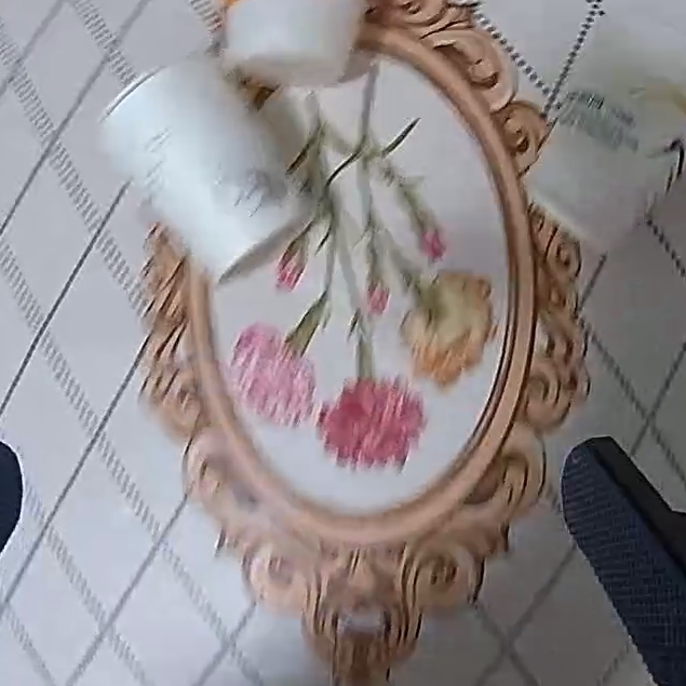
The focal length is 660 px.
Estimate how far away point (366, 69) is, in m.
0.329
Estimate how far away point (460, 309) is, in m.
0.299
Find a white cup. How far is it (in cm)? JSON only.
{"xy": [184, 134], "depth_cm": 27.3}
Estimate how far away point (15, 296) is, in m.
0.346
